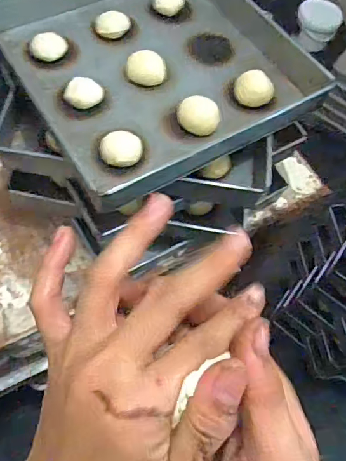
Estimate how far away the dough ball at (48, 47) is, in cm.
71.4
